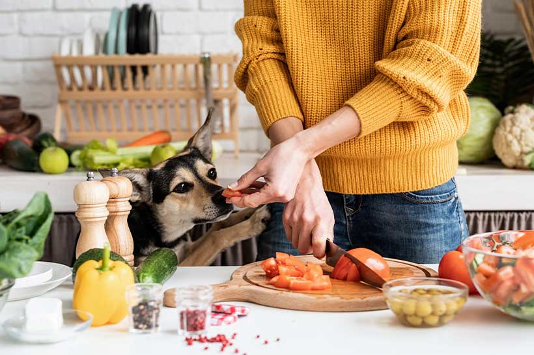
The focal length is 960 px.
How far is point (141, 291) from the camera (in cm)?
131.3
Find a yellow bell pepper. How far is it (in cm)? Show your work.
Location: (102, 289)
Edges: (97, 326), (109, 245)
Apparent span = sqrt((109 - 97)^2 + (326 - 245)^2) = 82 px
Physical span: about 11.5 cm
Distance = focal length * physical span / apparent span = 960 * 11.5 / 82 = 134.6 cm
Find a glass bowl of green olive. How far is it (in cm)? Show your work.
Location: (424, 300)
Edges: (385, 299), (466, 299)
Apparent span = 466 - 385 = 81 px
Physical span: about 11.1 cm
Distance = focal length * physical span / apparent span = 960 * 11.1 / 81 = 131.6 cm
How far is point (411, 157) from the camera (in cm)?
180.8
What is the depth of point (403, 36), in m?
1.680
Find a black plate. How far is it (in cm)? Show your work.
Location: (133, 33)
Edges: (133, 4), (133, 78)
Apparent span = 78 - 4 = 74 px
Physical span: about 20.5 cm
Distance = focal length * physical span / apparent span = 960 * 20.5 / 74 = 265.9 cm
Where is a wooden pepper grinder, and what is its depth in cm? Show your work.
Location: (119, 215)
Edges: (115, 167), (129, 264)
Apparent span = sqrt((129 - 115)^2 + (264 - 167)^2) = 98 px
Physical span: about 15.8 cm
Distance = focal length * physical span / apparent span = 960 * 15.8 / 98 = 154.8 cm
